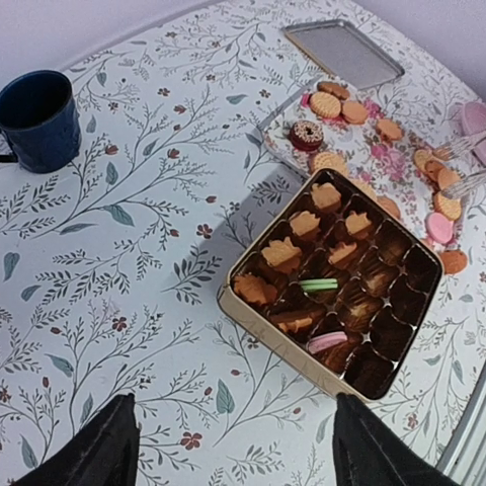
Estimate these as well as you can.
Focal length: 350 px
right shift needed to reach the tin at (278, 344)? Return a boolean.
True
If I'm looking through this camera, how far away is the tin at (278, 344), in centimeters? Reply in plain English.
About 28.6 cm.
